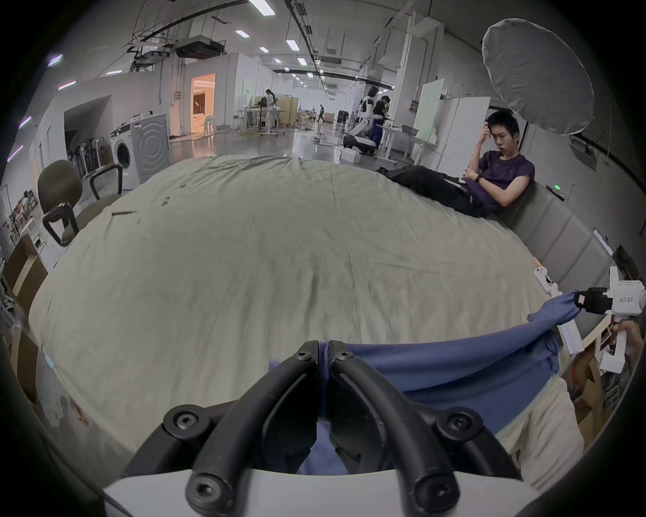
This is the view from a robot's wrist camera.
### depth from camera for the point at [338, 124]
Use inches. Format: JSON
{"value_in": 212.7}

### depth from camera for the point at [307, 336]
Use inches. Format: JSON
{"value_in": 9.4}

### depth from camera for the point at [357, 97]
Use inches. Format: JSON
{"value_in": 185.8}

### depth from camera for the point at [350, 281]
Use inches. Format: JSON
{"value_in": 12.8}

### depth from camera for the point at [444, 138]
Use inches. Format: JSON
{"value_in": 104.8}

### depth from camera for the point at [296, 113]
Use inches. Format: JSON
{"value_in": 210.8}

